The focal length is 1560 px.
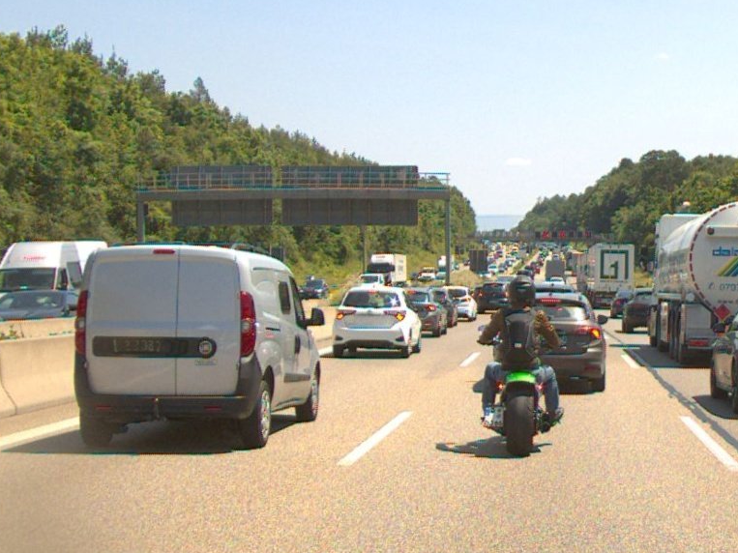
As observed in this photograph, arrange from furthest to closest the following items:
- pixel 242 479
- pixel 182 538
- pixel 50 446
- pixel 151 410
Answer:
pixel 50 446
pixel 151 410
pixel 242 479
pixel 182 538

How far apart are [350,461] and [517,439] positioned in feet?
5.14

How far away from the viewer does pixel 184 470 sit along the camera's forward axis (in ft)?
44.3

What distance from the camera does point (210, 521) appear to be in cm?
1068

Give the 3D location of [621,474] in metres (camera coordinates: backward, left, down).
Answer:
(-13.11, -2.13, 1.60)

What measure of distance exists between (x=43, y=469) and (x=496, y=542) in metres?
5.42

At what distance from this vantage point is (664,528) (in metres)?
10.1

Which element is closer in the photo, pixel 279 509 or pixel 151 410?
pixel 279 509

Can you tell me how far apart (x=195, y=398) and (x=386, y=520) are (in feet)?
14.6

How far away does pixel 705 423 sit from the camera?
59.7 feet

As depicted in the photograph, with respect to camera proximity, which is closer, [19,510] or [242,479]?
[19,510]

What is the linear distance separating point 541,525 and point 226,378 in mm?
5140

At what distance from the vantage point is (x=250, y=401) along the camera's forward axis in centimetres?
1471

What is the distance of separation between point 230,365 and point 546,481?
346cm

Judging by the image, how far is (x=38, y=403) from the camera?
65.0 ft

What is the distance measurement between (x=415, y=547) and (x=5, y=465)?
19.2ft

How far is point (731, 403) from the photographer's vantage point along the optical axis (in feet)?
71.0

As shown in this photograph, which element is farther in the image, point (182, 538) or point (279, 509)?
point (279, 509)

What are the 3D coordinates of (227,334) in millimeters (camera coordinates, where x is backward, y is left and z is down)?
(-14675, 1276, 502)

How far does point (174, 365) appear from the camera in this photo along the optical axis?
1468 centimetres

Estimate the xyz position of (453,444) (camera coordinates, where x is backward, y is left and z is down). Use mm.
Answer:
(-15714, -847, 1602)

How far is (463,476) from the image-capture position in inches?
511

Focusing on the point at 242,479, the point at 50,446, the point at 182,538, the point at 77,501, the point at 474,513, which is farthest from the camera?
the point at 50,446
